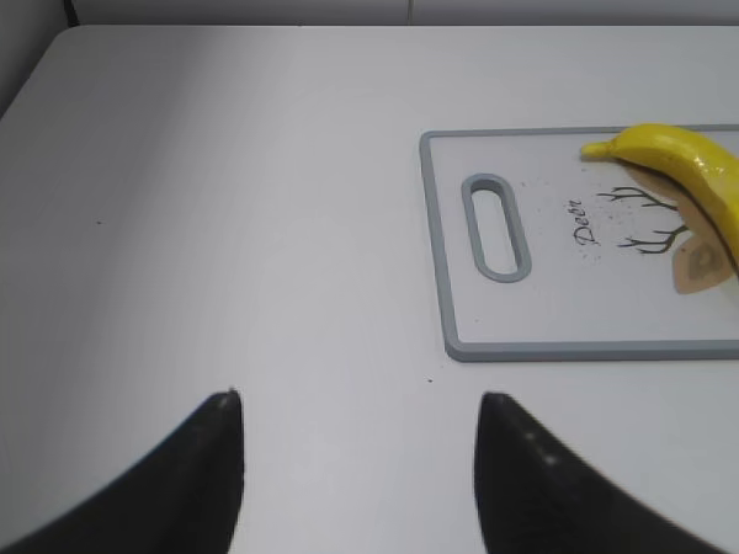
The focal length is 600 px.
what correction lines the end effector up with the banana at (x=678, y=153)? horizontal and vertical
right: 24.3 centimetres, up: 0.0 centimetres

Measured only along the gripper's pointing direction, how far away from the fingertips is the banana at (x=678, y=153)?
36.2 centimetres

